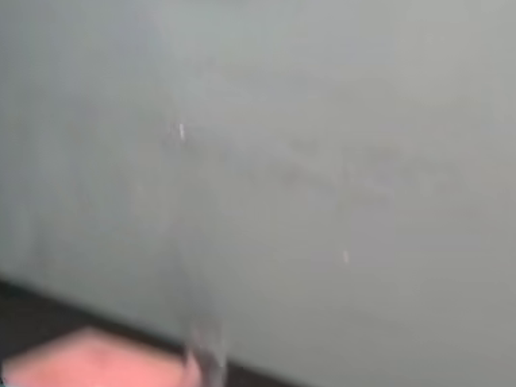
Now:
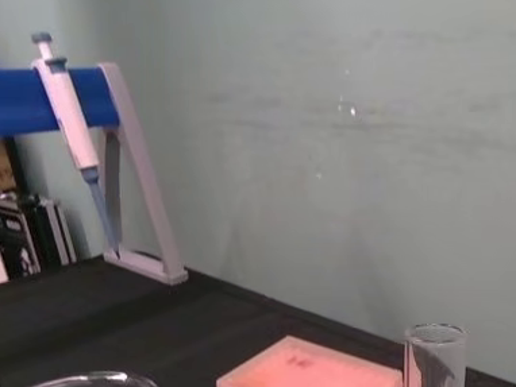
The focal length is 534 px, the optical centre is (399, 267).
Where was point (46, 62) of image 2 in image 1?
out of view
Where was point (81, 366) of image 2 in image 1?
out of view
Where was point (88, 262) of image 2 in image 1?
out of view
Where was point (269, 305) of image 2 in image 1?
[71, 310]
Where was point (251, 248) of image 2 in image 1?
[57, 256]
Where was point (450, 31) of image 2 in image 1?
[277, 73]
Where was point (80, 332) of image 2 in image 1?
out of view
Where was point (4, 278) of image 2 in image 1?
out of view
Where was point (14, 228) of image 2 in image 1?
out of view
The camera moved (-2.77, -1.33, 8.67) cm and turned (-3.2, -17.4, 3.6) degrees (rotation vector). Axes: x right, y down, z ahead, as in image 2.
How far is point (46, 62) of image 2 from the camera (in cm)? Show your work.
Match in image 1: out of view, so can't triangulate
Depth ≈ 56.7 cm
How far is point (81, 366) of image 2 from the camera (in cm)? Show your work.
Match in image 1: out of view, so can't triangulate
Depth ≈ 51.9 cm
